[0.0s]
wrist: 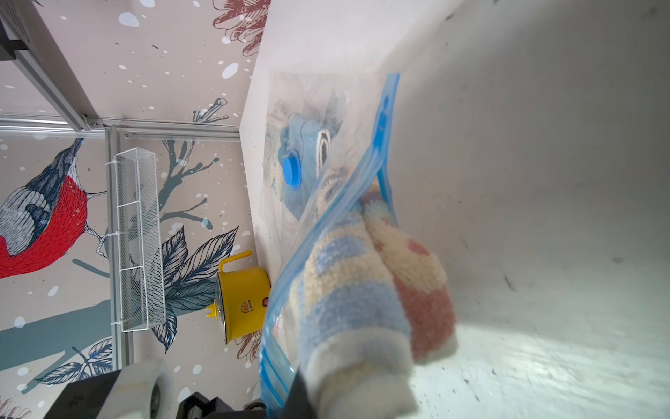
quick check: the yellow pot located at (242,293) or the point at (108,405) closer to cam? The point at (108,405).
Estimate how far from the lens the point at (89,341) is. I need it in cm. 60.6 cm.
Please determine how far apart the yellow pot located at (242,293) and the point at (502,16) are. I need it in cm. 64.5 cm.
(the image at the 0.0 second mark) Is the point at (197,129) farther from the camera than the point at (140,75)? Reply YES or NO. YES.
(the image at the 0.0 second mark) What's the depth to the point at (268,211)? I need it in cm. 59.0 cm.
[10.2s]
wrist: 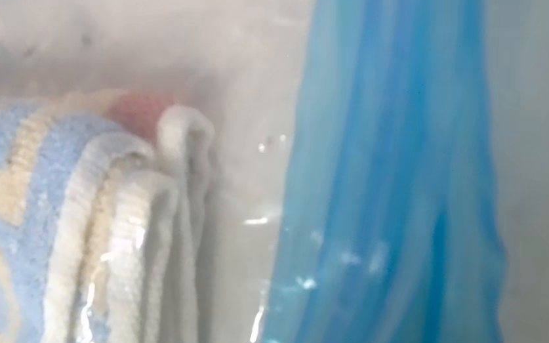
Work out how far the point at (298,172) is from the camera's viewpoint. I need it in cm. 8.1 cm.
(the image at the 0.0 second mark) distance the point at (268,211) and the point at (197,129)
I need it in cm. 45.0 cm.
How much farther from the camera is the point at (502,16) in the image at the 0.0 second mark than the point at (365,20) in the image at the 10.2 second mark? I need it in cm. 5.3 cm.
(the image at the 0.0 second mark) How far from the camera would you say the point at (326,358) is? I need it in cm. 6.8 cm.
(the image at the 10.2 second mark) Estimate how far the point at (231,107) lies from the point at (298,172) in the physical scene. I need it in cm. 1.9 cm.
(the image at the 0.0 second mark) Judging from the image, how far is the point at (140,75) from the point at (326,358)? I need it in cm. 78.0 cm.
